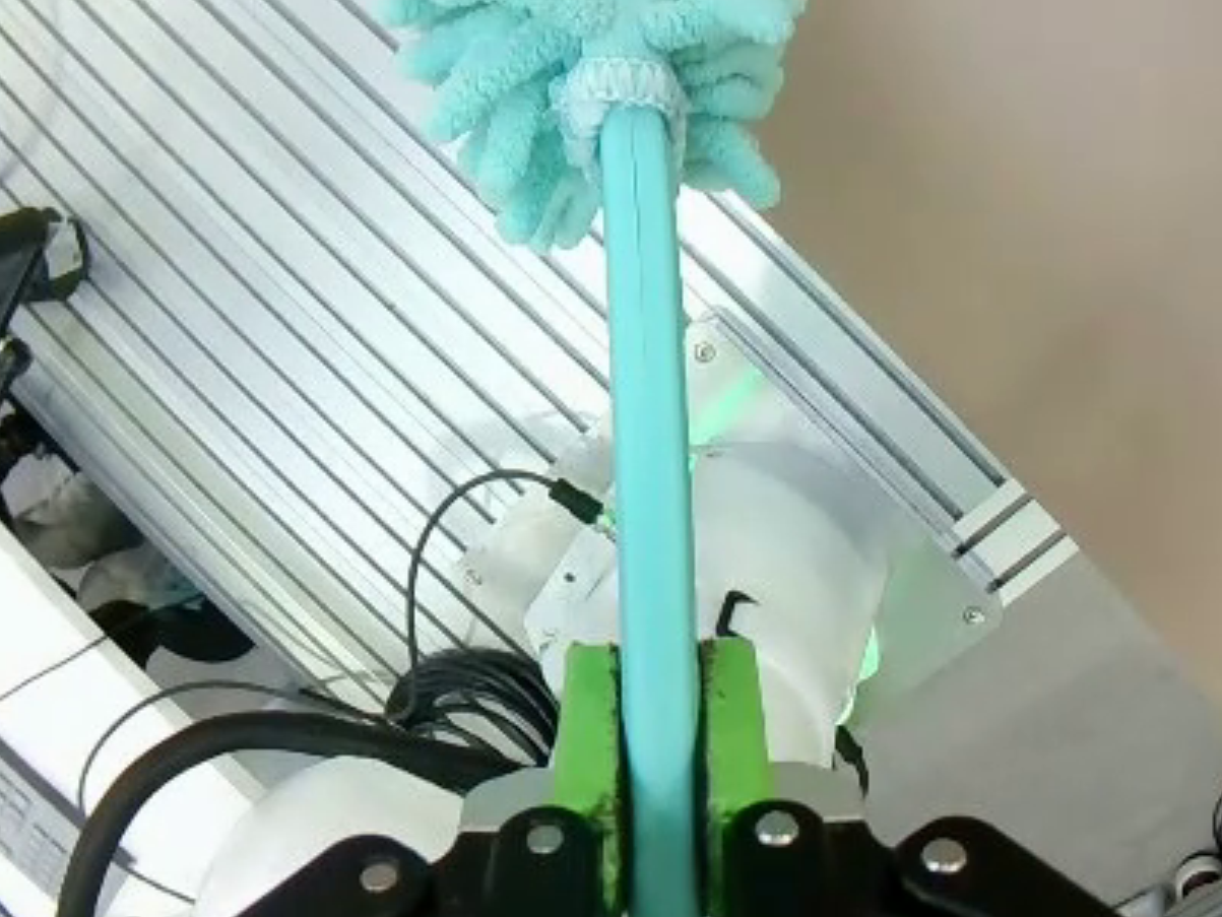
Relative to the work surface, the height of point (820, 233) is 13.5 cm.
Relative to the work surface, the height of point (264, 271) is 0.0 cm.
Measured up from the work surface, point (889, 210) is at 13.5 cm.
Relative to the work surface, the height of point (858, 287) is 13.5 cm.
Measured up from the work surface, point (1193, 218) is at 13.5 cm.
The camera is 54.1 cm above the work surface.
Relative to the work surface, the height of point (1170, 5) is 13.6 cm.
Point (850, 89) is 13.5 cm above the work surface.
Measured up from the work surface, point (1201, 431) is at 13.4 cm.
